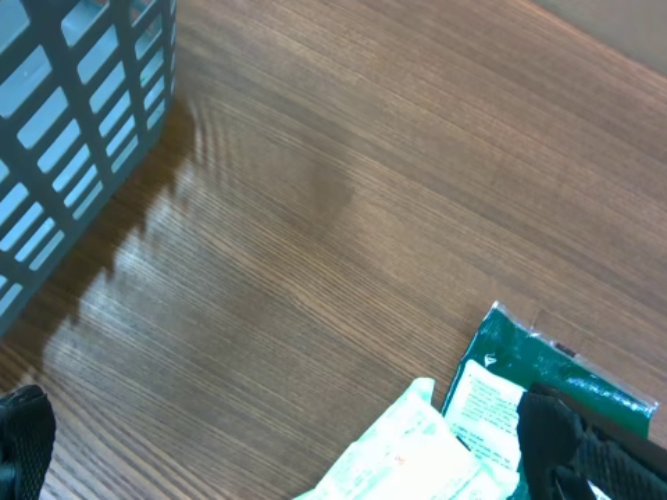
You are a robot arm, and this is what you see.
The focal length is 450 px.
<question>Which way must you shift to be aligned with the pale green packet at pixel x=427, y=445: left or right?</question>
<answer>right</answer>
<question>depth from camera for the pale green packet at pixel x=427, y=445
[mm]</question>
<answer>279 mm</answer>
